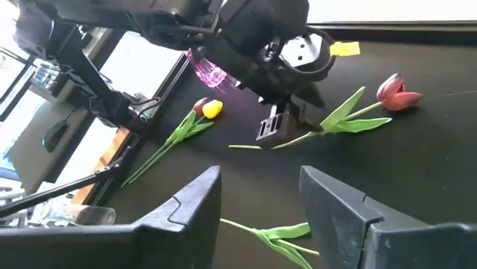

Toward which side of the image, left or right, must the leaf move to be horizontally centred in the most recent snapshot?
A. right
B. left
B.
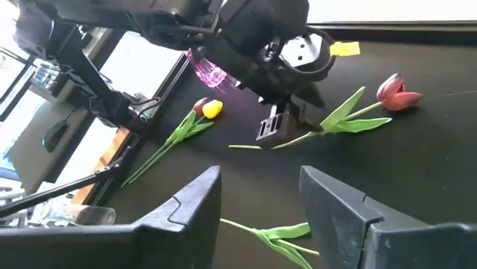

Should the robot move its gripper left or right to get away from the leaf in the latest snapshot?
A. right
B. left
B.
